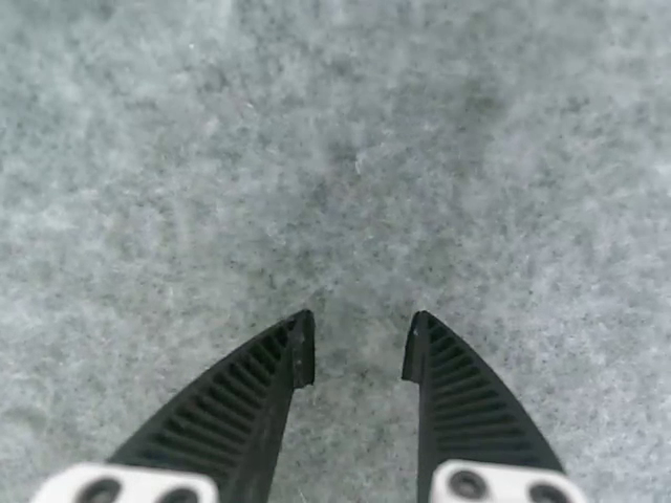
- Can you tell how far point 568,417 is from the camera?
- ~13.7cm.
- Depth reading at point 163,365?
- ~12.6cm.
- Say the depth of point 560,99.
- ~12.1cm.
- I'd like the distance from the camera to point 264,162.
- ~11.9cm.
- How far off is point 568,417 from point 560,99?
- ~8.9cm.
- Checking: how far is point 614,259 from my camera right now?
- ~13.0cm.
